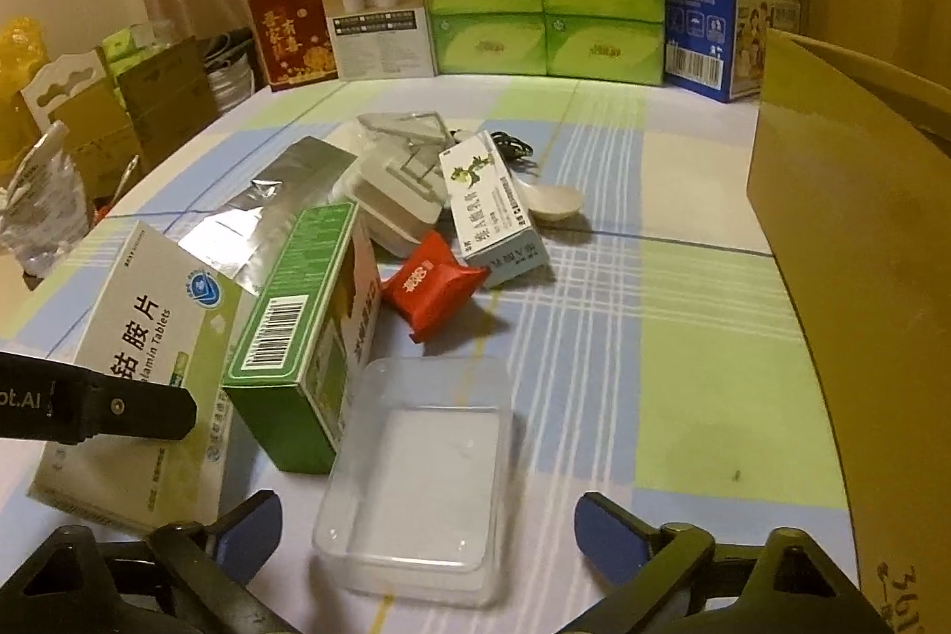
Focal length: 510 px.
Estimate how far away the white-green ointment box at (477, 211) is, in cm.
28.0
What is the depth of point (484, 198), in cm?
27.2
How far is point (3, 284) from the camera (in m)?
1.02
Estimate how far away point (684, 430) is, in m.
0.19
